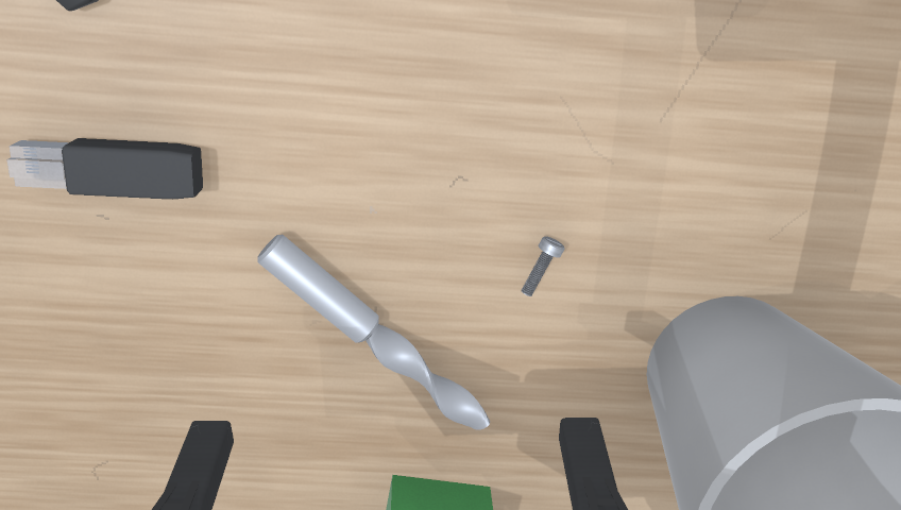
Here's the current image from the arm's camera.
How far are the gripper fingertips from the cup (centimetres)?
8.8 centimetres.

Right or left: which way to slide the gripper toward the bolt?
Right.

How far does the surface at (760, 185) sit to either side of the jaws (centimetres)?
Right by 10.8 centimetres.

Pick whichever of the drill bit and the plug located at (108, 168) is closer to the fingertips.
The drill bit.

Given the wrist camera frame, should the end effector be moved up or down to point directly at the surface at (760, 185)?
Up.

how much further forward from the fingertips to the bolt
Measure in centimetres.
6.8 centimetres.

